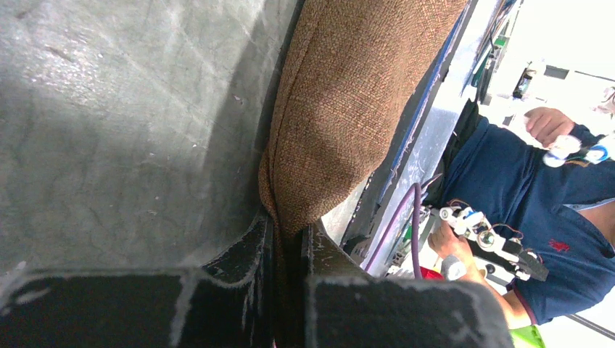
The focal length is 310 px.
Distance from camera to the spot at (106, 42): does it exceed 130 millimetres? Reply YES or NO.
NO
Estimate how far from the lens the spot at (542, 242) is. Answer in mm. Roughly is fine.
884 millimetres
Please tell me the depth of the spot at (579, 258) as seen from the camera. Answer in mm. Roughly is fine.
833 millimetres
